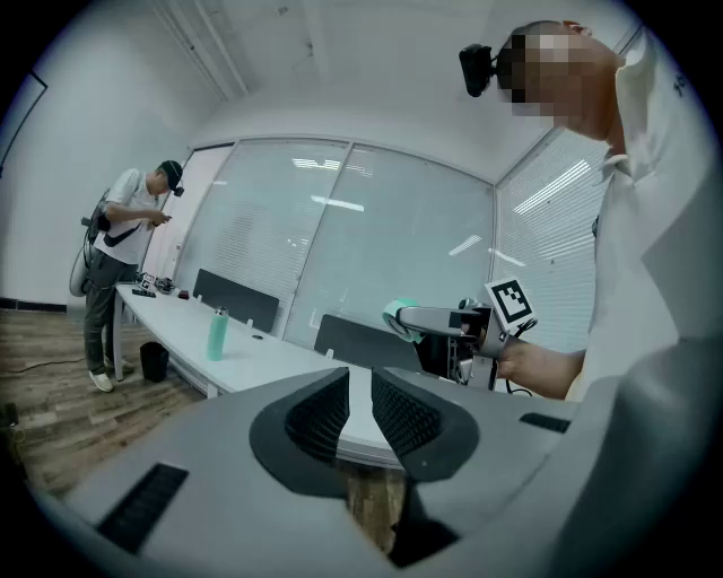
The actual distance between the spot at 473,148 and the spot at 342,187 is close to 1.39 m.
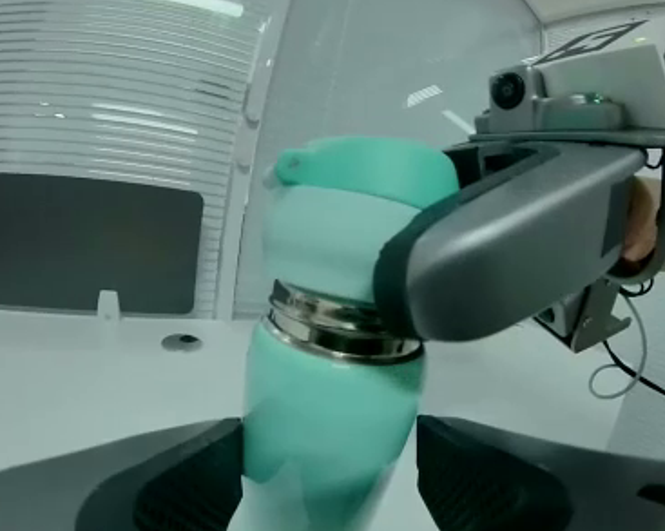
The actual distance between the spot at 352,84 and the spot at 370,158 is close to 0.71 m.
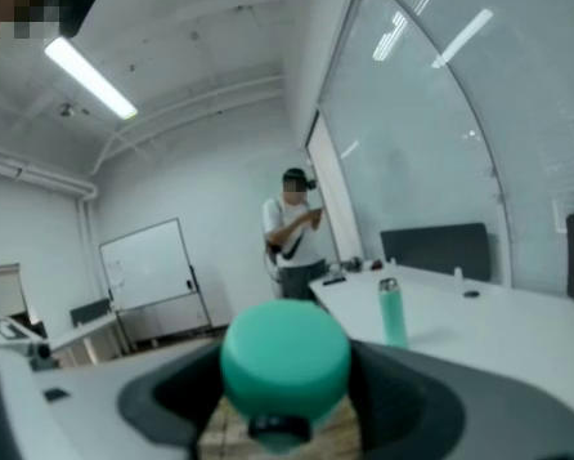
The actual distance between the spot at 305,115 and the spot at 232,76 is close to 1.40 m.
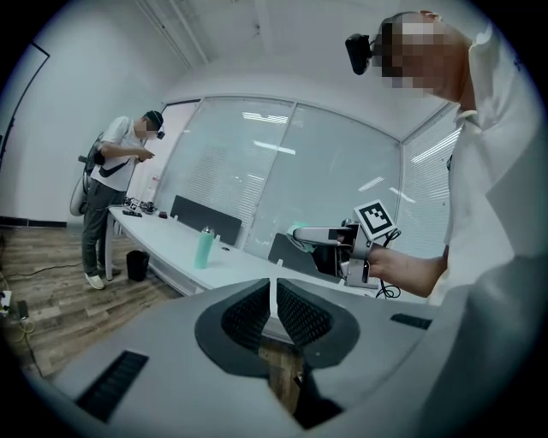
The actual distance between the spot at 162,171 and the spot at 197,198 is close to 0.72 m.
